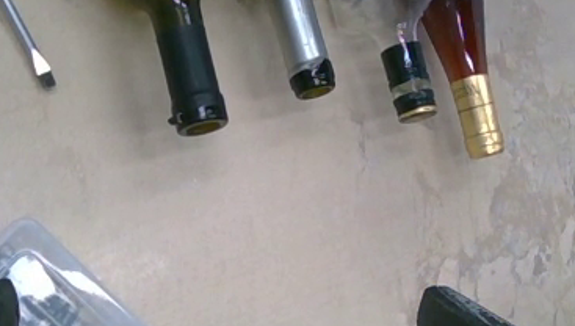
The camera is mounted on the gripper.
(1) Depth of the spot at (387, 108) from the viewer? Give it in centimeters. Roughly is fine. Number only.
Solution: 54
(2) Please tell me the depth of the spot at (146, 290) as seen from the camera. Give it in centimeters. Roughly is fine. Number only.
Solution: 38
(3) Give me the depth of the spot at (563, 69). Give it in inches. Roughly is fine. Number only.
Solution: 29
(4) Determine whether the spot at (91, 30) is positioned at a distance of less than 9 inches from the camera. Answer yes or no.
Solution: No
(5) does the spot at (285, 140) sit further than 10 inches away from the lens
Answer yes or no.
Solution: Yes
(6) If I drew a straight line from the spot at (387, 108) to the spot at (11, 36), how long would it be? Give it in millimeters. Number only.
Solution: 291
